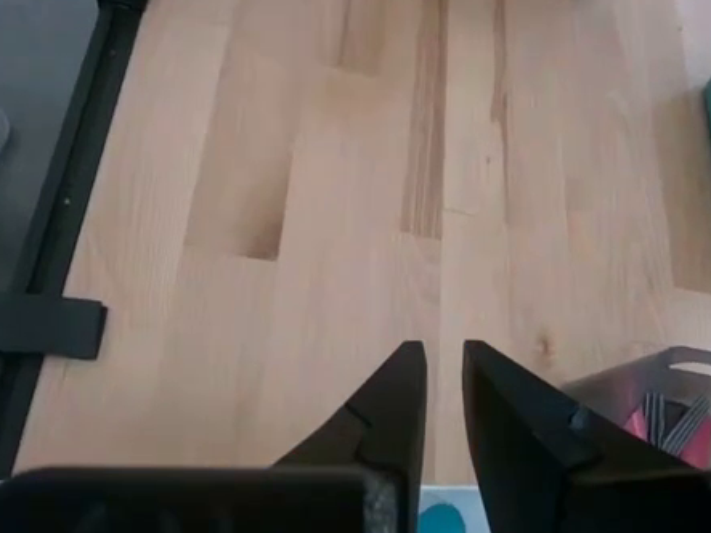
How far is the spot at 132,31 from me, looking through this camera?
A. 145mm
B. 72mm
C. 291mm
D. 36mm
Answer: C. 291mm
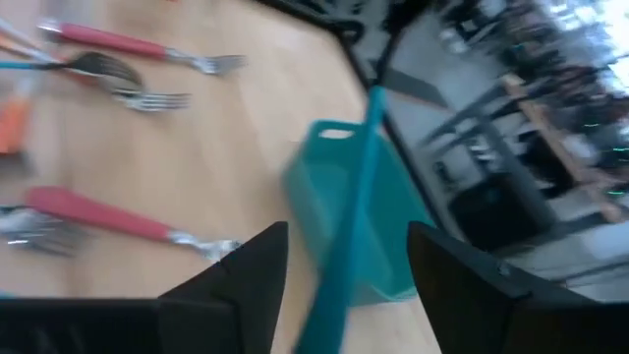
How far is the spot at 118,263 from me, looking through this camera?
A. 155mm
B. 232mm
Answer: B. 232mm
